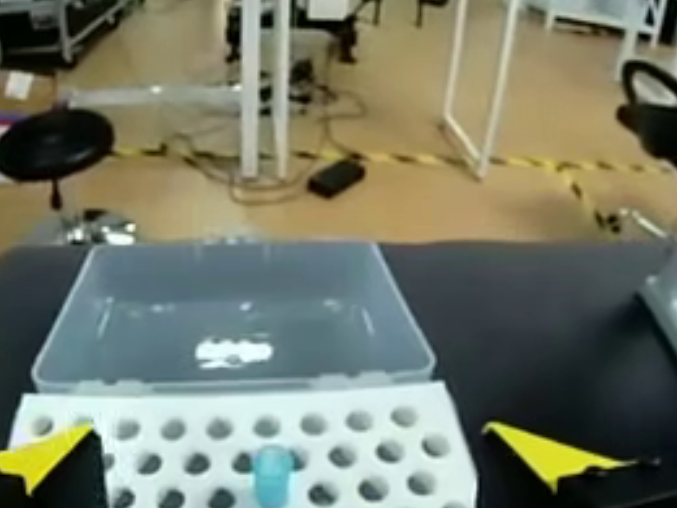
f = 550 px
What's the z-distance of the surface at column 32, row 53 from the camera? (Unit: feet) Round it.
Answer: 8
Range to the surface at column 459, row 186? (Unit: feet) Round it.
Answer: 6
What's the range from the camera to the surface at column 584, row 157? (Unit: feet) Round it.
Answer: 7
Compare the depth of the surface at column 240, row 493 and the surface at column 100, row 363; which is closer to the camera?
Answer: surface at column 240, row 493
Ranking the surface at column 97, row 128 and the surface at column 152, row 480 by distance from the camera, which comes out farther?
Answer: surface at column 97, row 128
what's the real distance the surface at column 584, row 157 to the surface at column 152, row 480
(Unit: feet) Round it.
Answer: 8
